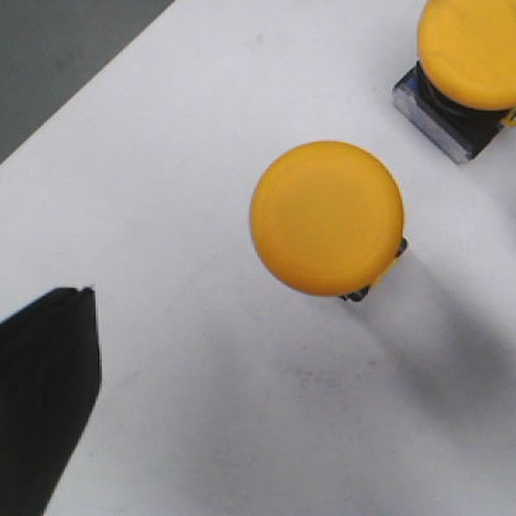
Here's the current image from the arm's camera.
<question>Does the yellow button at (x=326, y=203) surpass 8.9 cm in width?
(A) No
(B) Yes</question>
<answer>A</answer>
